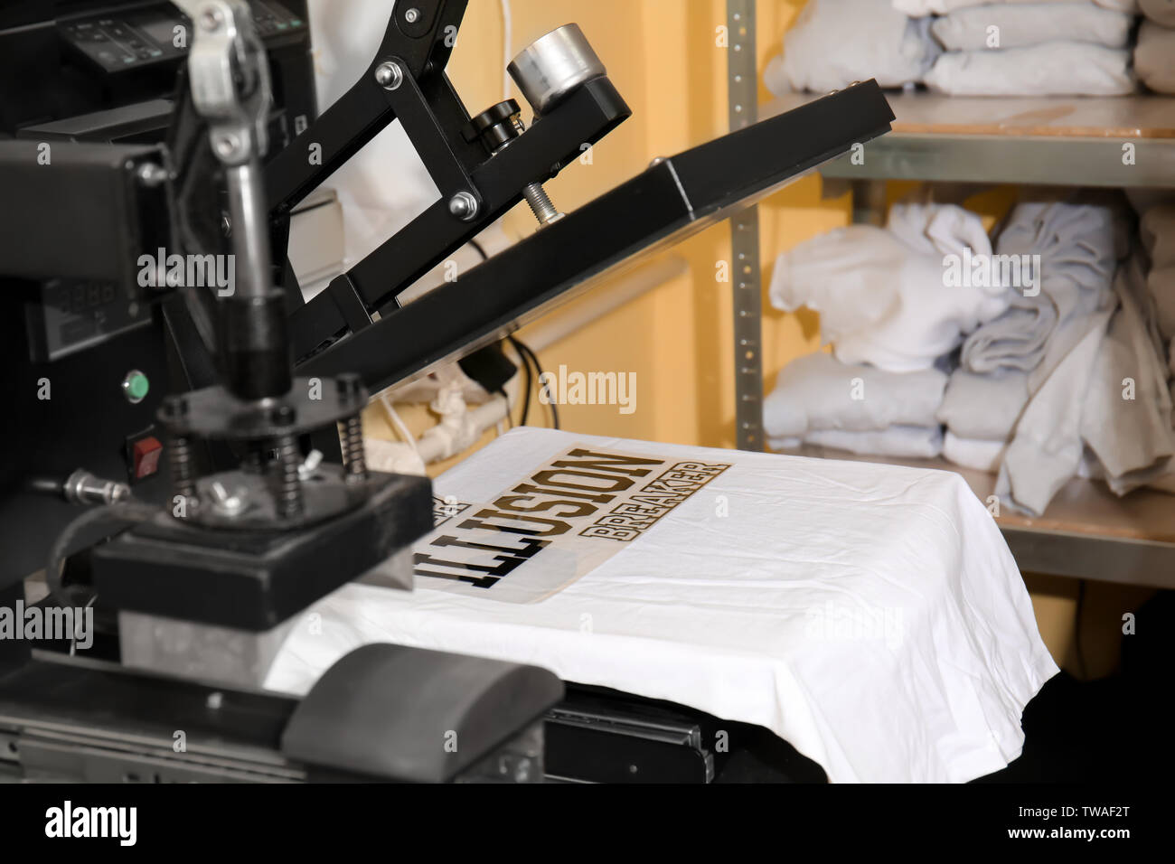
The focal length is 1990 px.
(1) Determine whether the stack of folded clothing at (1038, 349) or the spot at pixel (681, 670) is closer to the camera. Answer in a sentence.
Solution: The closer one is the spot at pixel (681, 670).
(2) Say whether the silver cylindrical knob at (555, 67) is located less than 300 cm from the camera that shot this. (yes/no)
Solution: yes
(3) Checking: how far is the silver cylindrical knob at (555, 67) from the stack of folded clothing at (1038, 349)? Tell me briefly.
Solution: About 88 cm, straight-line.
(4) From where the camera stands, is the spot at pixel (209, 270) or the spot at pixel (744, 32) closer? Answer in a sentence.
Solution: It looks like the spot at pixel (209, 270) is nearer.
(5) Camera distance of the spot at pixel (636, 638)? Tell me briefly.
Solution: Depth: 134 cm.
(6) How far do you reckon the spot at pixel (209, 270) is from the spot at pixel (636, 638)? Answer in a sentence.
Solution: The distance is about 39 cm.
